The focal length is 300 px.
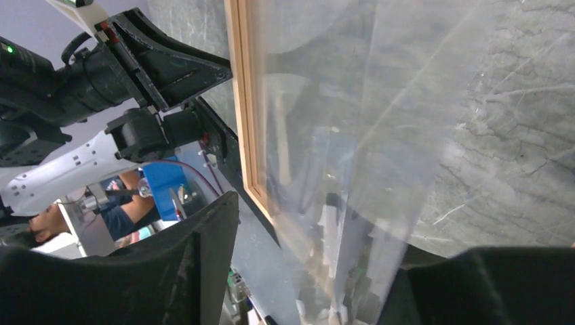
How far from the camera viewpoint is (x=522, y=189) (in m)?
0.15

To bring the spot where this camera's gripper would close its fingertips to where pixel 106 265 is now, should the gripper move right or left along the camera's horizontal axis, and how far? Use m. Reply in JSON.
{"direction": "left", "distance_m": 0.022}

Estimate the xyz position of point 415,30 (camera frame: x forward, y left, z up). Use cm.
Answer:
(16.3, -6.9, 7.3)

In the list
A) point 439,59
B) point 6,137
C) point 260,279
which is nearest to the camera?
point 439,59

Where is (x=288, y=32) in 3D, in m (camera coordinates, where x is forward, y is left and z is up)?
(0.259, 0.004, 0.113)

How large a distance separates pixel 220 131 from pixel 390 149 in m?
0.35

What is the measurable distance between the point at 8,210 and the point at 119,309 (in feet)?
1.88

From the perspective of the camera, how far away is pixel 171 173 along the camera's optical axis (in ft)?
3.14

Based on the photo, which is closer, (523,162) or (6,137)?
(523,162)

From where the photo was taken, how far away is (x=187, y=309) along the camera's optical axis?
7.7 centimetres

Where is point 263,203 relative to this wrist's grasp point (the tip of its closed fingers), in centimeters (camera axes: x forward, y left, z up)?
(27.1, 3.6, -4.2)

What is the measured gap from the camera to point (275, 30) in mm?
274

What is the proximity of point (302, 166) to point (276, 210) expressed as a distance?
11.3cm

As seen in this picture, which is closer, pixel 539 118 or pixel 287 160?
pixel 539 118

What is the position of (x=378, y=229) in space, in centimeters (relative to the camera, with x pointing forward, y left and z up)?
(25.2, -7.4, -5.9)

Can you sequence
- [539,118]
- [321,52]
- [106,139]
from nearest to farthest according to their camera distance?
[539,118] → [321,52] → [106,139]

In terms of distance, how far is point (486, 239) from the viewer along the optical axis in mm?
172

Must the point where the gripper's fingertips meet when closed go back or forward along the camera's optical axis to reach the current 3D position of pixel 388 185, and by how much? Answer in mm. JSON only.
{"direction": "forward", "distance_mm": 73}

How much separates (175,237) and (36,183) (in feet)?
1.73

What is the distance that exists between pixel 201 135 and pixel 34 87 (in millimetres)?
282

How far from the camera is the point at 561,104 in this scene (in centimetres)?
12.3

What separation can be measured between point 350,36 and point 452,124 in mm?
91

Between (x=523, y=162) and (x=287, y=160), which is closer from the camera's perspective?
(x=523, y=162)

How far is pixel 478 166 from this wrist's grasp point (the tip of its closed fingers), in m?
0.11

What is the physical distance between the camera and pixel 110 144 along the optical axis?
1.555ft

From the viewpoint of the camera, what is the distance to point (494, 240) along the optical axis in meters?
0.17

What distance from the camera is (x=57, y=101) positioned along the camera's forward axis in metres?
0.31
